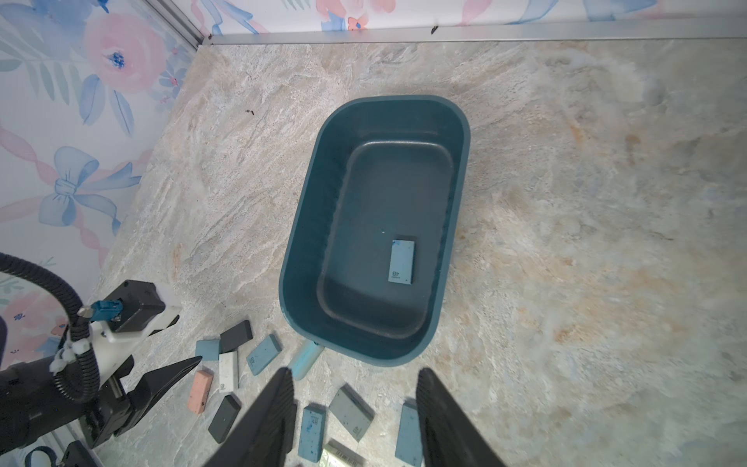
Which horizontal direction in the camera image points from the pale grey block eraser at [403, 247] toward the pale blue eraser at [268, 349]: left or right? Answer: left
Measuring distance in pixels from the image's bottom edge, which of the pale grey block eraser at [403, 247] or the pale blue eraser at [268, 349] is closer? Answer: the pale blue eraser
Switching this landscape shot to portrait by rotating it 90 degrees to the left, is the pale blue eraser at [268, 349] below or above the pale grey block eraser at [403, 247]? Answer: below
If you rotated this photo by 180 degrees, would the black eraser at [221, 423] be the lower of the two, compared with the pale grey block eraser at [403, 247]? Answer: no
